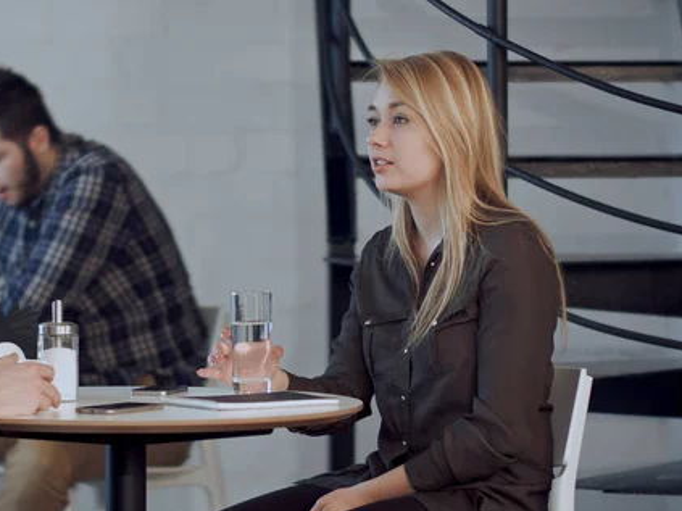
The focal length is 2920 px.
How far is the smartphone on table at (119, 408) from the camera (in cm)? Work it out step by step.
Edges: (76, 411), (162, 404)
Real size ≈ 13.2 cm
Apparent size = √((162 - 76)² + (411 - 404)²) = 86 px
Distance from the camera = focal length × real size / apparent size = 2920 × 13.2 / 86 = 448.2 cm
